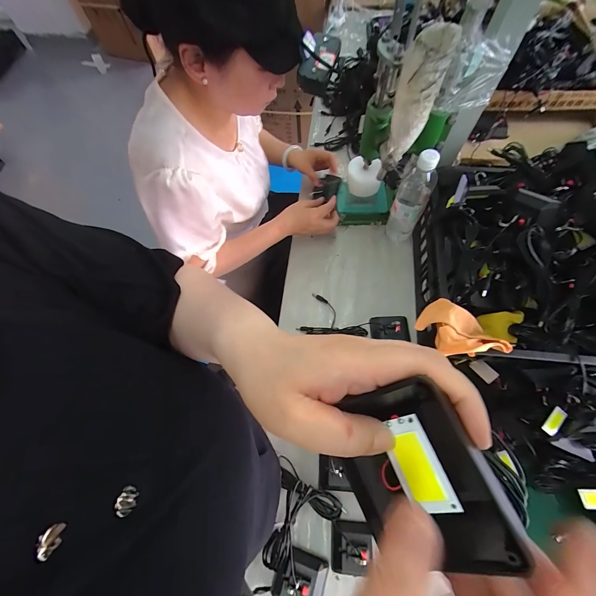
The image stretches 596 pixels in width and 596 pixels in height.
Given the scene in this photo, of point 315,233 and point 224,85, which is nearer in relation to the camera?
point 224,85

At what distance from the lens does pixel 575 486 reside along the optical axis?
0.454 m

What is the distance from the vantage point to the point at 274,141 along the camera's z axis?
79.5 centimetres

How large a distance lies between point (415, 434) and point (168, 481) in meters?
0.160

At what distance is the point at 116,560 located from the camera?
14.8 centimetres

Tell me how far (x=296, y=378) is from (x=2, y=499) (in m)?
0.135

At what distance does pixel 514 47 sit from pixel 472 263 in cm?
33.0

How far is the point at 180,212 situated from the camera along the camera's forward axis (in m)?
0.497

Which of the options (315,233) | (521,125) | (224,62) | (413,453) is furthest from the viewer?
(521,125)

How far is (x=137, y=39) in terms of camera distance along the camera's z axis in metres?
1.932

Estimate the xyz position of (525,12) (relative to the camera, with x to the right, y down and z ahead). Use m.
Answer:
(0.320, -0.401, 0.397)

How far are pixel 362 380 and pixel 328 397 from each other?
2.3 cm

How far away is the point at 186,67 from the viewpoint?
409 millimetres

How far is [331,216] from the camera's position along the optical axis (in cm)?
69.7

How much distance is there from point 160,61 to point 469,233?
0.613 meters

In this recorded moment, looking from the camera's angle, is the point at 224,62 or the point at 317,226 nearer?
the point at 224,62

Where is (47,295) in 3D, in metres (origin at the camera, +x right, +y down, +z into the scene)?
(-0.152, -0.001, 0.171)

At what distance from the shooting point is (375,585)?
10.5 cm

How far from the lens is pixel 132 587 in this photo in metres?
0.150

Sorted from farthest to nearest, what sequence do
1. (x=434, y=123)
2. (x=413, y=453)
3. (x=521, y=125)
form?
1. (x=521, y=125)
2. (x=434, y=123)
3. (x=413, y=453)

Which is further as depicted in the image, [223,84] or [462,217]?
[462,217]

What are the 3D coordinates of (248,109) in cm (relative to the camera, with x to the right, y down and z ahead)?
(-9.0, -33.9, 51.0)

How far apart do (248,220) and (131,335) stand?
518 mm
